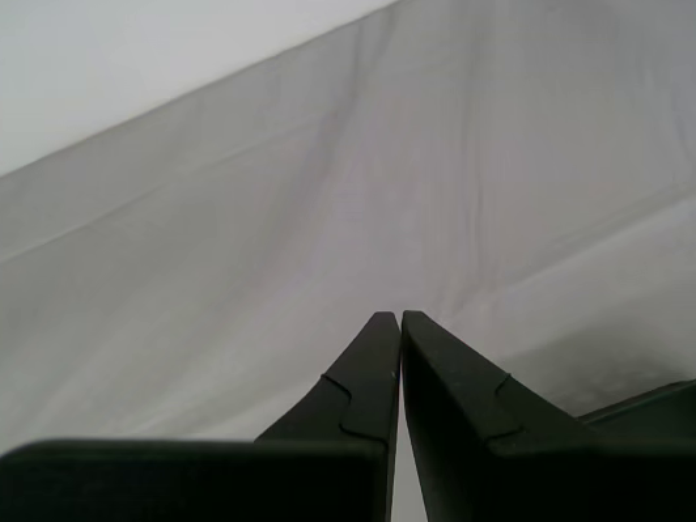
distance from camera to the point at (530, 156) (cm): 35
the point at (258, 344) / the point at (326, 393) distance (cm): 28
camera depth of the point at (258, 344) (cm): 34
